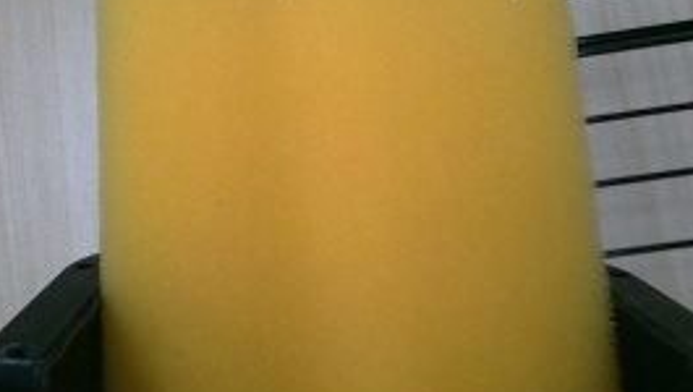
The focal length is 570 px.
Question: So how far away from us is the spot at [683, 22] in this picture? Report lengths in cm. Digits only.
Answer: 20.0

Question: How far away from the viewer does the spot at [393, 252] sit? Report lengths in cm. Digits only.
Answer: 6.6

Question: Is the separation between the spot at [346, 288] and the camera under 10cm? Yes or no?
Answer: yes

